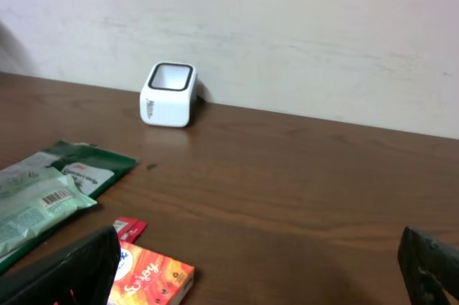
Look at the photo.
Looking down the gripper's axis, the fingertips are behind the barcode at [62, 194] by seventeen centimetres.
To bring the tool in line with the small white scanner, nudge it left.
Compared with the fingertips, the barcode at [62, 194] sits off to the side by twenty-one centimetres left.
